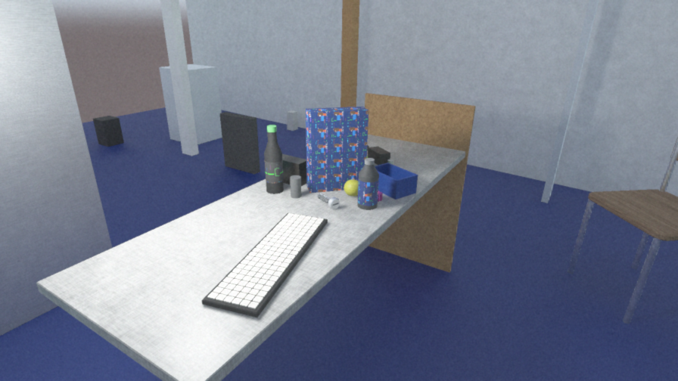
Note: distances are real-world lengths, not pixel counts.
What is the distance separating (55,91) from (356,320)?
1578 millimetres

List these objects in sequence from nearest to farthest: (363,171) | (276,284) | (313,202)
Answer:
(276,284), (363,171), (313,202)

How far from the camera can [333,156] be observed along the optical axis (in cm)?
135.2

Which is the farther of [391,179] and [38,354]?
[38,354]

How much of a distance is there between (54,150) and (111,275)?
1052 mm

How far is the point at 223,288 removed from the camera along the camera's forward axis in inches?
34.19

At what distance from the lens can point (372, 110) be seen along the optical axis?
6.700 ft

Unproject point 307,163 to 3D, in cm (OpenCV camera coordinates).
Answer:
(-10.9, -9.3, 138.0)

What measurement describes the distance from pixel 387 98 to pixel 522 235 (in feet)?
4.201

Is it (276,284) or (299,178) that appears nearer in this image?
(276,284)

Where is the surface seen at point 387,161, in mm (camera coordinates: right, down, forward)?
(202, -121, 1649)

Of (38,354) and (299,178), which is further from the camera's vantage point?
(38,354)

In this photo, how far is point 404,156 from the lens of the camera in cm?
176.7

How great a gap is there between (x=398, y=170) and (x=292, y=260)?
24.34 inches

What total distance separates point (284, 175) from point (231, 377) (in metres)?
0.776

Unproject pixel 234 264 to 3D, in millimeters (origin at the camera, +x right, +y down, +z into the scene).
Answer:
(-257, 183, 976)

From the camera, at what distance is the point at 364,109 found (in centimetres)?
131.8

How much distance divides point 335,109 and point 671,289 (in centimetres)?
198.1

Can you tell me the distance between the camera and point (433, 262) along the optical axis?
2.149 meters

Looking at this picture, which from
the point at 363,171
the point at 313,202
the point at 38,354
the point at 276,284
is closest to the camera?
the point at 276,284

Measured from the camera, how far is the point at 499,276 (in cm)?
209.0

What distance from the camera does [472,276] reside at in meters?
2.086

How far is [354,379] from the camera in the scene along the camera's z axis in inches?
58.23
